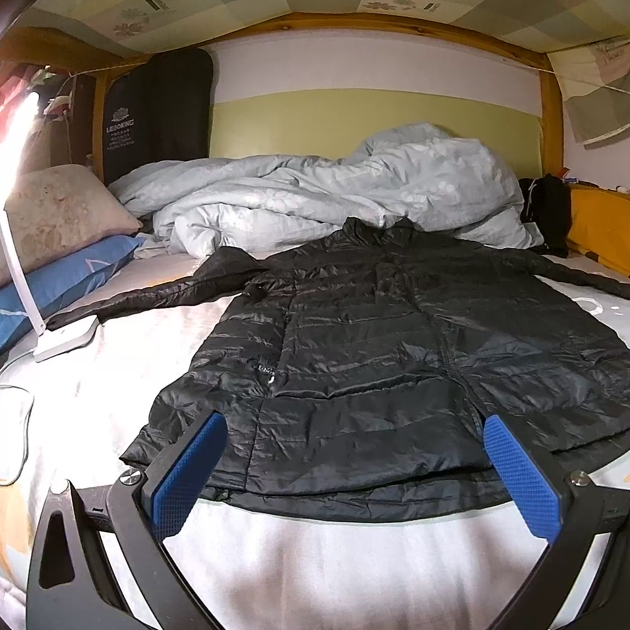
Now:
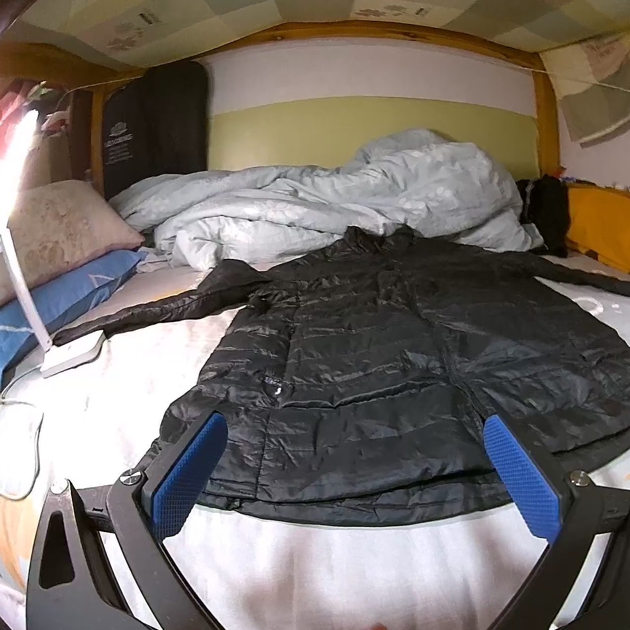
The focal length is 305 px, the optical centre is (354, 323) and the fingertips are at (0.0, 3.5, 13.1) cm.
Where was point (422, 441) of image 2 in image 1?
[418, 436]
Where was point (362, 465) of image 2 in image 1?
[356, 459]
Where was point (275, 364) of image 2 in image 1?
[269, 352]
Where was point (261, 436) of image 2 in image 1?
[252, 425]
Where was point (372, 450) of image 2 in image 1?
[367, 443]
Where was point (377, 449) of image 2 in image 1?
[372, 442]
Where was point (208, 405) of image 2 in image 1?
[200, 393]
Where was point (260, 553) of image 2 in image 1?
[249, 547]
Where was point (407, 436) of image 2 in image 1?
[402, 430]
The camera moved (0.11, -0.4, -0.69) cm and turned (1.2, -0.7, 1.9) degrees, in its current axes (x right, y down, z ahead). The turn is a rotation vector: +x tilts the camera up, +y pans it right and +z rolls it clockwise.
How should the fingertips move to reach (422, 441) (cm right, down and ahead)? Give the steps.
Same point in image 1: (418, 436)
Lens distortion: small
Corrected for the turn = (418, 436) rotated by (-1.2, 0.7, -1.9) degrees = (426, 441)
Disparity in x = 426 - 422 = 4 px, too small to triangulate
Estimated depth ≈ 20.2 cm
Right of the camera ≈ 4.8 cm
Down from the camera ≈ 8.4 cm
Offset = (right, down, depth) - fingertips = (4.8, 8.4, 20.2) - (0.0, 3.5, 13.1) = (4.8, 4.9, 7.1) cm
Between the fingers? no
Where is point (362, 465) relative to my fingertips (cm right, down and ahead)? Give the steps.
Same point in image 1: (356, 459)
Lens distortion: small
Corrected for the turn = (356, 459) rotated by (-1.2, 0.7, -1.9) degrees = (364, 467)
Disparity in x = 364 - 362 = 2 px, too small to triangulate
Estimated depth ≈ 19.2 cm
Right of the camera ≈ 0.6 cm
Down from the camera ≈ 9.7 cm
Offset = (right, down, depth) - fingertips = (0.6, 9.7, 19.2) - (0.0, 3.5, 13.1) = (0.6, 6.2, 6.1) cm
Between the fingers? no
